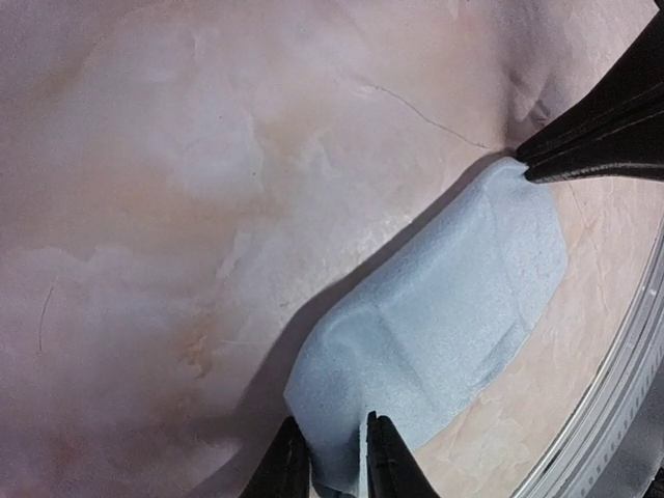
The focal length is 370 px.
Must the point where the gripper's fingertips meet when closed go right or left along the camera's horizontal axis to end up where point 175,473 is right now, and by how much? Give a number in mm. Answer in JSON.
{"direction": "left", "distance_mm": 45}

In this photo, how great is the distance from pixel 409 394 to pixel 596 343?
0.135m

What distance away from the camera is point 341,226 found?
0.311ft

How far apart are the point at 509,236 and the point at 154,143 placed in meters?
0.115

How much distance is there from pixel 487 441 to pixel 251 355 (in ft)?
0.361

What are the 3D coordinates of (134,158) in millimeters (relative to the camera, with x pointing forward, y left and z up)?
(73, 45, 21)

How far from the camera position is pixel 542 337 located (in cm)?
13.7

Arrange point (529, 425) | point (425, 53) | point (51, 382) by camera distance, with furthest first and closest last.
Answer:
point (529, 425)
point (425, 53)
point (51, 382)

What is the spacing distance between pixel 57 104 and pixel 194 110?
0.034 metres

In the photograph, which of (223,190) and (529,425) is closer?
(223,190)

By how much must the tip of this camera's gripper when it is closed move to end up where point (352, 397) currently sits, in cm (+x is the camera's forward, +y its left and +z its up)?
(-0.1, -0.4, 1.1)

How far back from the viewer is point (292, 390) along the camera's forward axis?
9.0 cm

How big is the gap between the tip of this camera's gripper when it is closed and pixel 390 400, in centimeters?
1.9

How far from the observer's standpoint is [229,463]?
0.290ft

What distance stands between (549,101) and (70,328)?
0.183 m

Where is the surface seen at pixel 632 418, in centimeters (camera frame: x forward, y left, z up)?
(21.5, -25.5, -14.4)

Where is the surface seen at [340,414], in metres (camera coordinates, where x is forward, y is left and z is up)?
(0.090, -0.002, -0.043)

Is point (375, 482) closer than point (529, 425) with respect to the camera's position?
Yes

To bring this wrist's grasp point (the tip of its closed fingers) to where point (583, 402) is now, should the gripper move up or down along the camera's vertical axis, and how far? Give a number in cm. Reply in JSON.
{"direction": "down", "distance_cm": 3.9}

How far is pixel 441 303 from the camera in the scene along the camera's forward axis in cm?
10.7

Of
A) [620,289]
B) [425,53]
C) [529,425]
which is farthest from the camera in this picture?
[620,289]

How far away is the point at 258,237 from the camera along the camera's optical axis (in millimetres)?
86

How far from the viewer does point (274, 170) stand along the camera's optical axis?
0.283ft

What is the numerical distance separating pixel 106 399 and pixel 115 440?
0.012 meters

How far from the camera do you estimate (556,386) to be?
14.9 cm

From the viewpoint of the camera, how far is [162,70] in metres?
0.073

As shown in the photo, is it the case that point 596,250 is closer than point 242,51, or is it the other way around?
point 242,51
